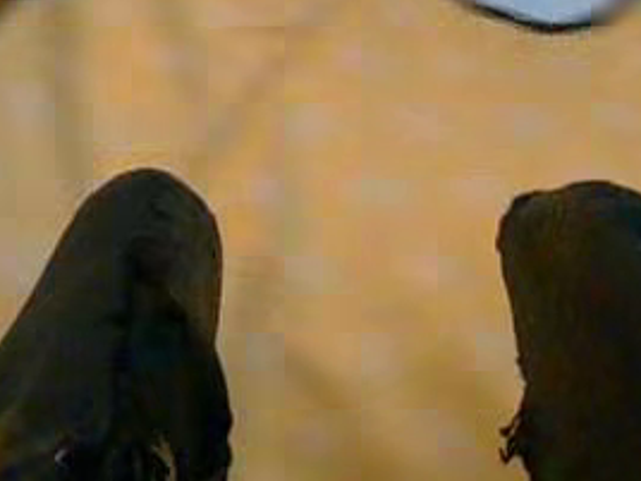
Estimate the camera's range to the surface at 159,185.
9 centimetres.
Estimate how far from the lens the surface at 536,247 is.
10 centimetres.
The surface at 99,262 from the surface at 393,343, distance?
16 centimetres.
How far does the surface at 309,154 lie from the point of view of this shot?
25 centimetres.
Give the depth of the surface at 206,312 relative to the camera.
9 centimetres.
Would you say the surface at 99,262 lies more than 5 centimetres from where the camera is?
Yes.
